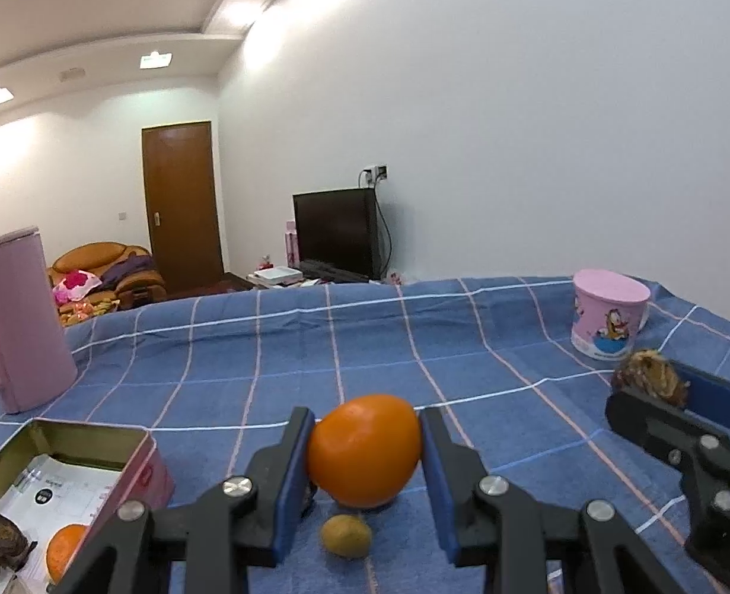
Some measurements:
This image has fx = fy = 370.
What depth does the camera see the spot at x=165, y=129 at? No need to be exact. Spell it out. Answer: Three thousand five hundred fifty-nine millimetres.
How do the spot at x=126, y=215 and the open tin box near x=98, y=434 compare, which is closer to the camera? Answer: The open tin box near x=98, y=434.
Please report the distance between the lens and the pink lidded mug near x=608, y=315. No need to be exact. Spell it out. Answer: Three hundred thirty-nine millimetres.
